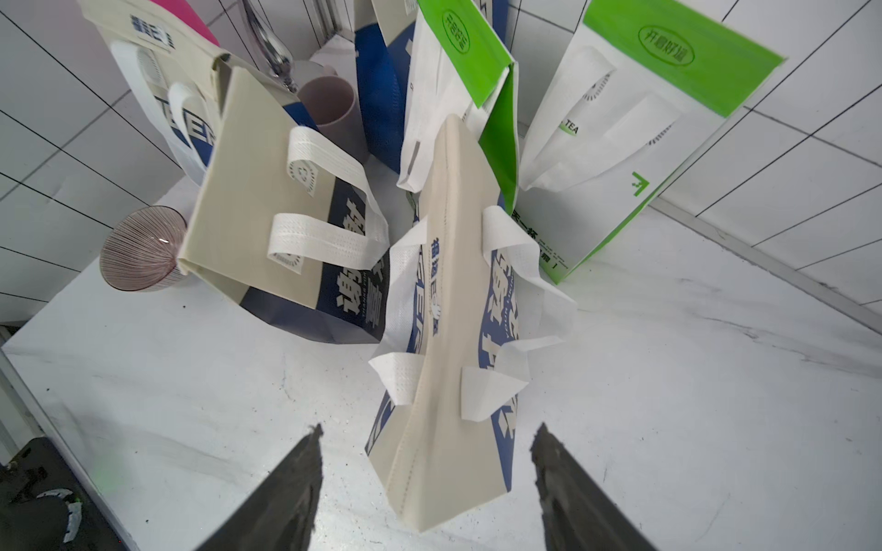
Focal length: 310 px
**What vertical jog, in the gripper frame, puts the fingertips in line with the green-topped bags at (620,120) (centimetres)?**
8.2 centimeters up

**How far away from the fingertips is the navy bag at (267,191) (centimetres)?**
17.6 centimeters

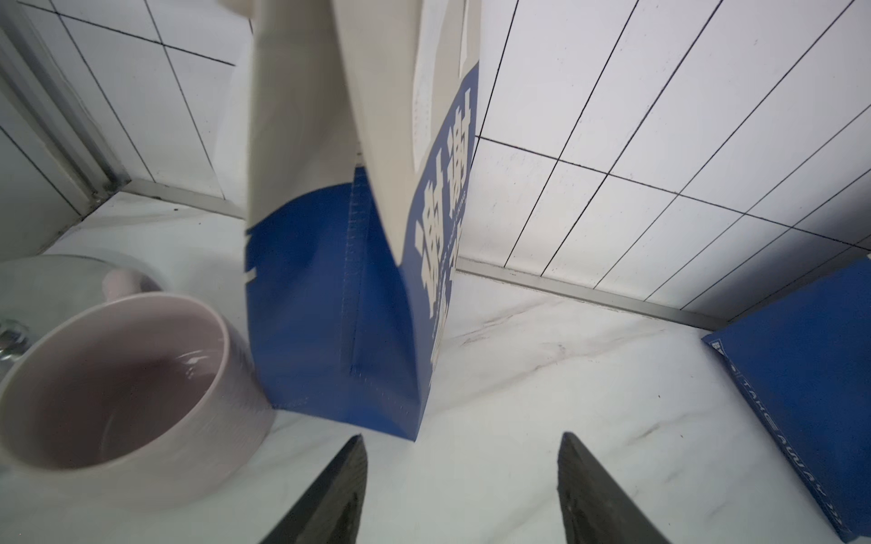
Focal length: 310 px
**How far away from the fingertips is the pink mug at (118,377) (centimetres)?**
22.9 centimeters

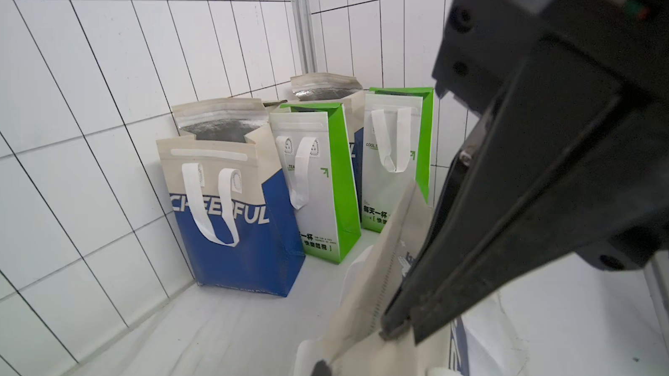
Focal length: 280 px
**How far away from the fingertips is the spare blue bag at (226,229) (centimetres)?**
39.4 centimeters

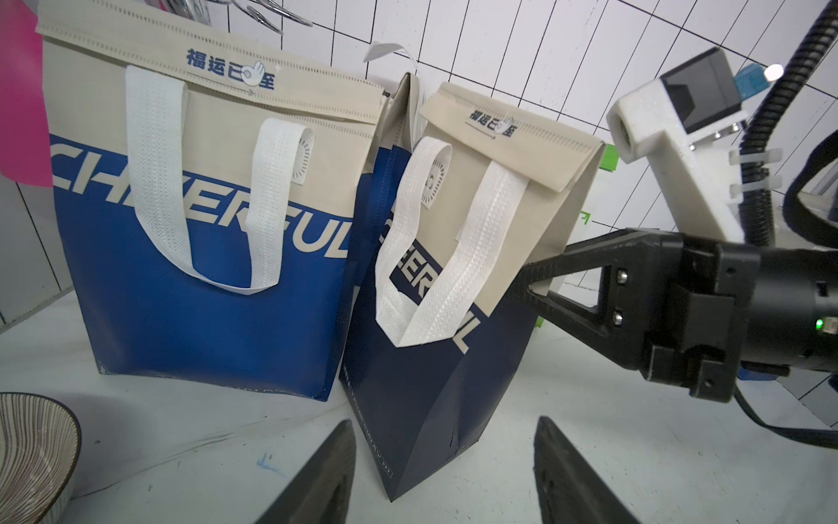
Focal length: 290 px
**How far away from the fingertips is the navy takeout bag at (431,363) (centimetres)?**
9.1 centimeters

